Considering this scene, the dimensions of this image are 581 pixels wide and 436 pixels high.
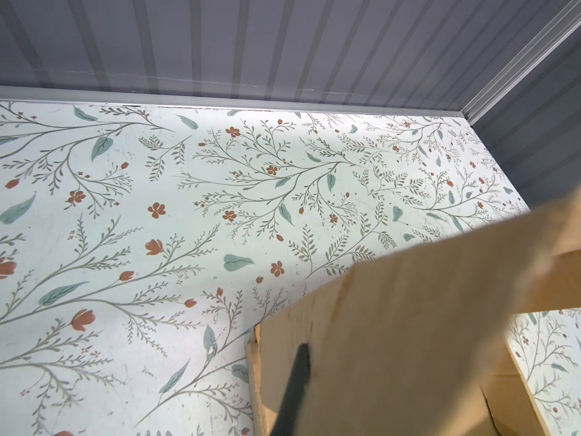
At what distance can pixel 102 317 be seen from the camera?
0.223 metres

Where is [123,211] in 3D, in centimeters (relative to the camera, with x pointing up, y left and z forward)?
(0.6, 17.0, 26.6)

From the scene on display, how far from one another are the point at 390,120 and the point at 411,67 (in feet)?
0.326

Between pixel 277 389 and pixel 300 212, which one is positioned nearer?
pixel 277 389

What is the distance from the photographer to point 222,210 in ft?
0.975

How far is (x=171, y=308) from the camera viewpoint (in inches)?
9.40

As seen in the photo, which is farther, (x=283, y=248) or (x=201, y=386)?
(x=283, y=248)

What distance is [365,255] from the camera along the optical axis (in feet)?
1.072

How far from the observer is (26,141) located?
0.887 ft

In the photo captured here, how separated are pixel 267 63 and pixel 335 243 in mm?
277

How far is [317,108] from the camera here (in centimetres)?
45.3

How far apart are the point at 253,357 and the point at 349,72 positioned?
0.449m

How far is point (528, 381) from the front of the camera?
31.0 cm

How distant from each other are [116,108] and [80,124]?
1.64 inches

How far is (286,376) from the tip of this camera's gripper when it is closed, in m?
0.044

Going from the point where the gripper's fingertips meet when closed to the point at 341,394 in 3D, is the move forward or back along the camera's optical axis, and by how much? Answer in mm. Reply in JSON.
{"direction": "back", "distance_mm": 27}

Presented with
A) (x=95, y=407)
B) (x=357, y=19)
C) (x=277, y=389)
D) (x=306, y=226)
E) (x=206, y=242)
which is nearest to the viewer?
(x=277, y=389)

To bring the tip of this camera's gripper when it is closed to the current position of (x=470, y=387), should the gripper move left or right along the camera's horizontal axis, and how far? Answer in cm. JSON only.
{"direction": "right", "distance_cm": 3.0}

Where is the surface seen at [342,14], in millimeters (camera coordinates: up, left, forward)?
(276, -77, 350)

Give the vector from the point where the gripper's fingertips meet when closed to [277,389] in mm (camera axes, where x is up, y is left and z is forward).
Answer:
(-42, 14, 49)

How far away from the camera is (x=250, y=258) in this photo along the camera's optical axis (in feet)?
0.922

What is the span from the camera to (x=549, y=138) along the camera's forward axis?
20.29 inches

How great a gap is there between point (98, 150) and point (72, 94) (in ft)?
0.308

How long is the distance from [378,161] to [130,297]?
15.35 inches

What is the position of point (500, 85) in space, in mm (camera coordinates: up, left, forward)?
(314, -533, 578)

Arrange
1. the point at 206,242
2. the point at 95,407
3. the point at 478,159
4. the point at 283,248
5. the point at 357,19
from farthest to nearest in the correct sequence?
the point at 478,159, the point at 357,19, the point at 283,248, the point at 206,242, the point at 95,407

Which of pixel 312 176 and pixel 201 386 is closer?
pixel 201 386
